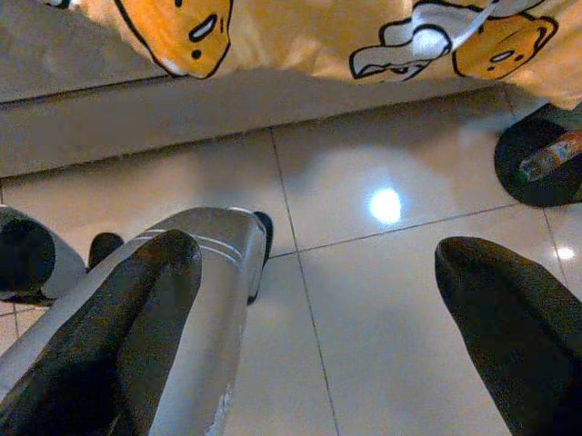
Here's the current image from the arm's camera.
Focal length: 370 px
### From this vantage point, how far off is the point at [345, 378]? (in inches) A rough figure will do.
Maybe 27 in.

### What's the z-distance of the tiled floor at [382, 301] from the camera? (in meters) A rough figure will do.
It's 0.70 m away.

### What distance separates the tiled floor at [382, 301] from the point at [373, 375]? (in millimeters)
My estimate is 140 mm.

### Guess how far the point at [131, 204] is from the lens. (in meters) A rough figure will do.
The point at [131, 204] sits about 0.69 m away.

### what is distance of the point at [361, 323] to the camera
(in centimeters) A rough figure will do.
Somewhere near 70 cm.

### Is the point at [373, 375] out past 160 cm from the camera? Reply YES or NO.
NO

